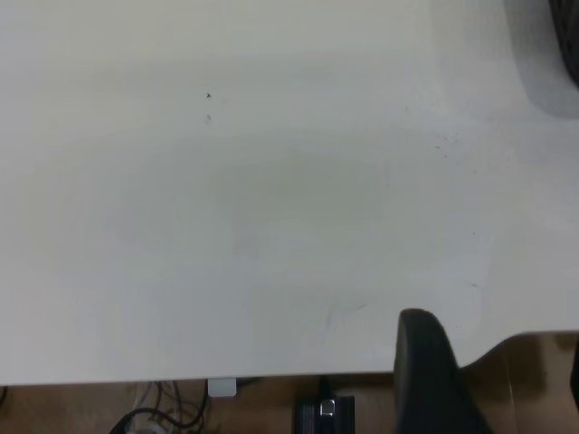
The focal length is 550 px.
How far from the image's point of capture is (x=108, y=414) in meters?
1.14

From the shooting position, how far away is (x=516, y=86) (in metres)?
0.47

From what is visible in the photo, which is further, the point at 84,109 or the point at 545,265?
the point at 84,109

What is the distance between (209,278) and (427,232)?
0.17 m

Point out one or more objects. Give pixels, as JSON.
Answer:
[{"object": "dark box", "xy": [325, 415]}]

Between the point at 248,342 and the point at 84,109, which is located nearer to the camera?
the point at 248,342

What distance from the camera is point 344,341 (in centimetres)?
40.4

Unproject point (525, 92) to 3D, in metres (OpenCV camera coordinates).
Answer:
(0.190, -0.109, 0.463)

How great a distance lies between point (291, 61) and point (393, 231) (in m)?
0.17

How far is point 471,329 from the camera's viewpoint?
15.89 inches

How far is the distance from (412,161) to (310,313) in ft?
0.49

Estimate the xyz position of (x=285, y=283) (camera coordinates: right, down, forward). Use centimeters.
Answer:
(-0.8, 4.5, 41.9)

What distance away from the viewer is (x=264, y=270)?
0.42m

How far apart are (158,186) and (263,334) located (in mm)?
147

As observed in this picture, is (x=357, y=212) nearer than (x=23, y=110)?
Yes

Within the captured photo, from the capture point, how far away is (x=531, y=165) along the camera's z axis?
443 millimetres

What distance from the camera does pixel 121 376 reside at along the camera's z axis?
1.315 ft

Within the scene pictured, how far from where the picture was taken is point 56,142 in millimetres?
461
